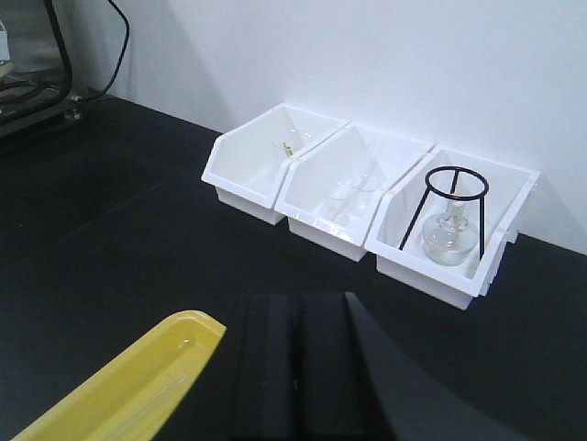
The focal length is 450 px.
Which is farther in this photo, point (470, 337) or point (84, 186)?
point (84, 186)

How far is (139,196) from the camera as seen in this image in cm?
83.7

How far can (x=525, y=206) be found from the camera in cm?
65.0

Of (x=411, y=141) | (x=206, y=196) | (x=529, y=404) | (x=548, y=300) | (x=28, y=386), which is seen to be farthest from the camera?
(x=206, y=196)

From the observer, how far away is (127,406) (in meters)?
0.500

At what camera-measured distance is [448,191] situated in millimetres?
655

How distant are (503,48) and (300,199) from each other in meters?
0.354

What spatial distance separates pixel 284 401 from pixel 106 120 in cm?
115.5

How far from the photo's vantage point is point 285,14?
2.591 ft

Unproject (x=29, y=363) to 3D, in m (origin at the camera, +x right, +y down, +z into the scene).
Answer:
(-0.315, 0.187, 0.548)

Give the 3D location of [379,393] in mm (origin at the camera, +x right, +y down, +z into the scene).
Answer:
(14, 30, 74)

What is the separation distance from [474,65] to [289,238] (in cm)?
37.1

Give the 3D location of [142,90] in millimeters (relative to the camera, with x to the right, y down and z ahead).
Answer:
(-377, -292, 1144)

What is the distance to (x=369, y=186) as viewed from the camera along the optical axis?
0.816m

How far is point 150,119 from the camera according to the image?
1110 millimetres

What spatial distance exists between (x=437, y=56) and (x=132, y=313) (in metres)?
0.562

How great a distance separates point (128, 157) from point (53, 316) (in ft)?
1.418

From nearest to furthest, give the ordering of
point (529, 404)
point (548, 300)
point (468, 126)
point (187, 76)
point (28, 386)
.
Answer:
point (529, 404)
point (28, 386)
point (548, 300)
point (468, 126)
point (187, 76)

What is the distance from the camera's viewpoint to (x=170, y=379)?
1.718ft

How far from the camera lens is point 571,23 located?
0.553 m

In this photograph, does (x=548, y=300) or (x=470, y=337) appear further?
(x=548, y=300)

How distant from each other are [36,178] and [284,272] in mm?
565
